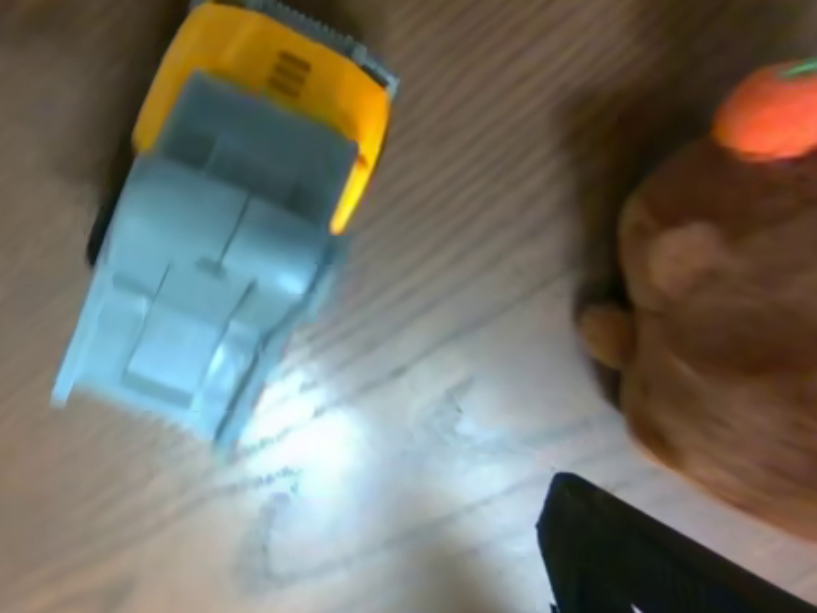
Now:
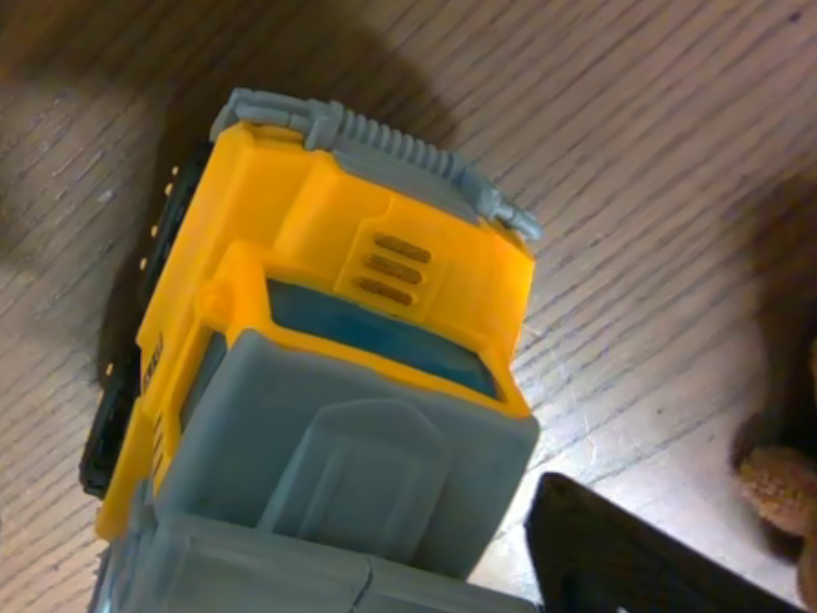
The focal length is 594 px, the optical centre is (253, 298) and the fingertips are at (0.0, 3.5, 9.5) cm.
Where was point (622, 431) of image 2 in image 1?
[490, 286]
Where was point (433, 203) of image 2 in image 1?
[317, 47]
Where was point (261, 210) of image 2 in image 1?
[214, 41]
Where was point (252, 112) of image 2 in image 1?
out of view
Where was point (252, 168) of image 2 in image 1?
[212, 16]
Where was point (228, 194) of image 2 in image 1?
[196, 30]
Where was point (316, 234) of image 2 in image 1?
[245, 50]
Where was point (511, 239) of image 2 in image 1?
[371, 82]
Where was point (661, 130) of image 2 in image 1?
[502, 47]
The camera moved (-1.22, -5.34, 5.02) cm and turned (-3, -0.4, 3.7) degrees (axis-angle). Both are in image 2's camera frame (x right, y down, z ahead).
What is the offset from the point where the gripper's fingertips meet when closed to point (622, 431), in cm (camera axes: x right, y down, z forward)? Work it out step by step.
Same point in image 1: (490, 286)
Lens distortion: small
With the camera's turn undone = (490, 286) rotated by (3, 0.4, -3.7) degrees = (493, 239)
Parallax in y = 239 − 431 = -192 px
Pixels from centre = 239 − 298 = -59 px
Depth = (focal length × move down − pixels from centre × move ahead) / parallax = (594 × (-5.34) − (-59) × 5.02) / (-192) = (-3171.96 − (-296.18)) / (-192) = -2875.78 / (-192) = 15.0 cm
Right of the camera ≈ 9.5 cm
Down from the camera ≈ 3.4 cm
Offset = (right, down, depth) − fingertips = (9.5, 3.4, 15.0) − (0.0, 3.5, 9.5) = (9.5, -0.1, 5.5) cm
Would closing now pinch that exact spot? no
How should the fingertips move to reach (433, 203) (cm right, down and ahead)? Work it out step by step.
Same point in image 1: (317, 47)
Lens distortion: small
With the camera's turn undone = (317, 47) rotated by (3, 0.4, -3.7) degrees = (305, 5)
Parallax in y = 5 − 203 = -198 px
Pixels from centre = 5 − 298 = -293 px
Depth = (focal length × move down − pixels from centre × move ahead) / parallax = (594 × (-5.34) − (-293) × 5.02) / (-198) = (-3171.96 − (-1470.86)) / (-198) = -1701.1 / (-198) = 8.6 cm
Right of the camera = (x − centre x) × depth / focal length = (433 − 253) × 8.6 / 594 = 2.6 cm
Down from the camera = (y − centre y) × depth / focal length = (203 − 298) × 8.6 / 594 = -1.4 cm
Offset = (right, down, depth) − fingertips = (2.6, -1.4, 8.6) − (0.0, 3.5, 9.5) = (2.6, -4.9, -0.9) cm
Would closing now pinch that exact spot? no
